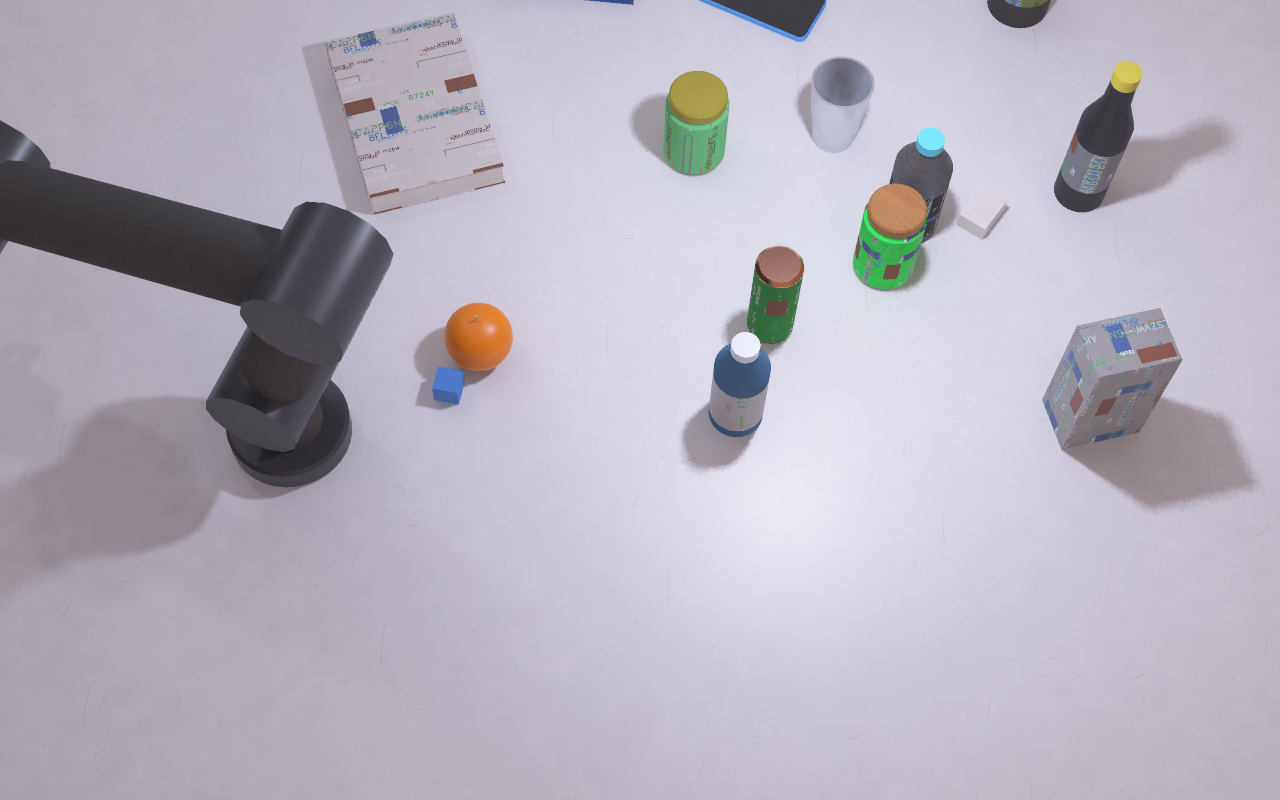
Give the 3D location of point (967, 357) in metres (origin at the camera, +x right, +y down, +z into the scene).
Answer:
(0.371, -0.048, 2.089)

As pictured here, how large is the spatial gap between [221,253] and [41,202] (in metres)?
0.20

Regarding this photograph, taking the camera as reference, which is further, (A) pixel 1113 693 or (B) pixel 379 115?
(B) pixel 379 115

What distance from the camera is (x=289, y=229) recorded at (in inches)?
65.47

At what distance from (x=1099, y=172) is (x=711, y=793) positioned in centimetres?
83.5

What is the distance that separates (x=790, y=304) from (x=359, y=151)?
54.5 cm

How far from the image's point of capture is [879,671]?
191.8cm

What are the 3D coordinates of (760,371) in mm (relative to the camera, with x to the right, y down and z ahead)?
(126, -30, 1935)

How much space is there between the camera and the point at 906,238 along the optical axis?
203.4 cm

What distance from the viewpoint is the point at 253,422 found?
1.89 m

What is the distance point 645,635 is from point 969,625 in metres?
0.34

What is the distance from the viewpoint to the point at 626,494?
200.4 centimetres

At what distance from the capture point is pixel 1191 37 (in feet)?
7.56

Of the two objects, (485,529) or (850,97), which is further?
(850,97)

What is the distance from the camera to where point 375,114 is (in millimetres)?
2182

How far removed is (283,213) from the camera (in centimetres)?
215.8

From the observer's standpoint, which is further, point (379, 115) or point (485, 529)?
point (379, 115)
